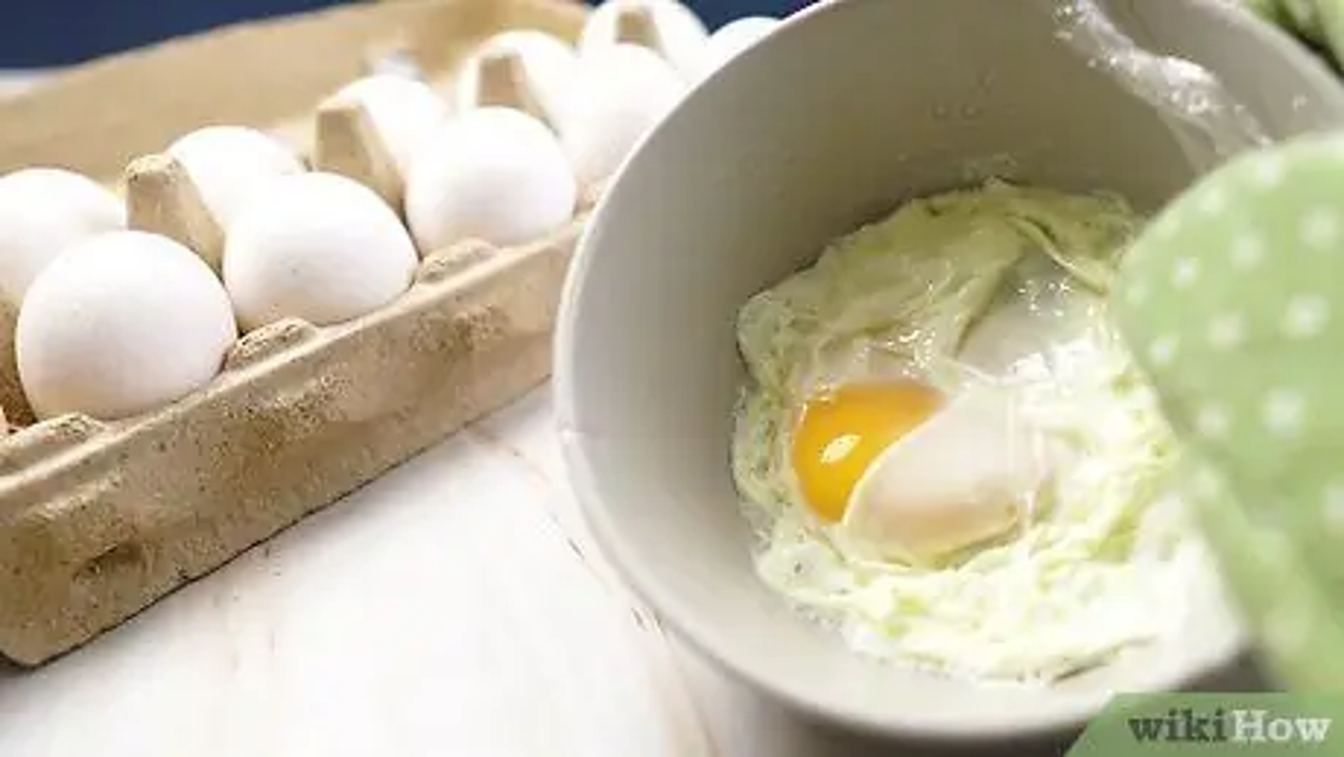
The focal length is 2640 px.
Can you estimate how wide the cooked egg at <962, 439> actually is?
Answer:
3.8 inches.
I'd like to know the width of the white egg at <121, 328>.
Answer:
1.8 inches.
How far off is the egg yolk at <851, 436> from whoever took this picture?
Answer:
21.1 inches.
